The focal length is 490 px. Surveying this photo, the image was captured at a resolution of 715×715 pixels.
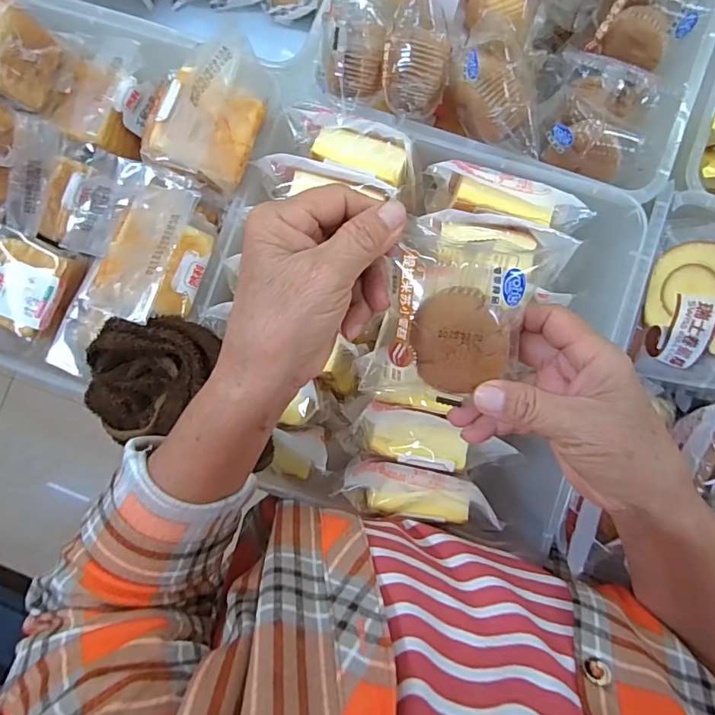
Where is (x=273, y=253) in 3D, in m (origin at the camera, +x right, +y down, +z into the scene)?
(-0.036, -0.047, 0.214)

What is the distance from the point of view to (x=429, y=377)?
25.5 centimetres

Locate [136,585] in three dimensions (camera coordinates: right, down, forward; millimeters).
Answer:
(-110, 113, 261)

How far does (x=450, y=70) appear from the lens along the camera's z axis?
0.34 m

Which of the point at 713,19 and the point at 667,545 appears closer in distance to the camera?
the point at 667,545

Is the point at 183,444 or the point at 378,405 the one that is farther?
the point at 378,405

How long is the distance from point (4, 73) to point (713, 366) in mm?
563

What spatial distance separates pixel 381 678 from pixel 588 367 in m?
0.17

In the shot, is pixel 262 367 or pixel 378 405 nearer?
pixel 262 367

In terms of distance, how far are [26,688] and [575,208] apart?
402 mm

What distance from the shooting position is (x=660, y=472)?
8.84 inches

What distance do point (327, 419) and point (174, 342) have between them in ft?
0.50

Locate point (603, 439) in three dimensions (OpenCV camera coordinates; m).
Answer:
(0.114, 0.037, 0.225)

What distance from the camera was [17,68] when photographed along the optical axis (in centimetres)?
37.4

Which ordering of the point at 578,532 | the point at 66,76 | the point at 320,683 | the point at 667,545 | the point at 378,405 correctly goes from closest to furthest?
1. the point at 320,683
2. the point at 667,545
3. the point at 578,532
4. the point at 378,405
5. the point at 66,76

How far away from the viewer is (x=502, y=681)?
0.21 metres

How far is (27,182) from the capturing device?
37.6 cm

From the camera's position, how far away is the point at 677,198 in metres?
0.34

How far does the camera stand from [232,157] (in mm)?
349

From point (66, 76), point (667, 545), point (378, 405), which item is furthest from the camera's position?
point (66, 76)

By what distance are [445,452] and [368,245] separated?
18.5cm

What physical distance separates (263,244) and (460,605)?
0.659 ft

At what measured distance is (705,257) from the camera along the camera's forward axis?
1.067 ft
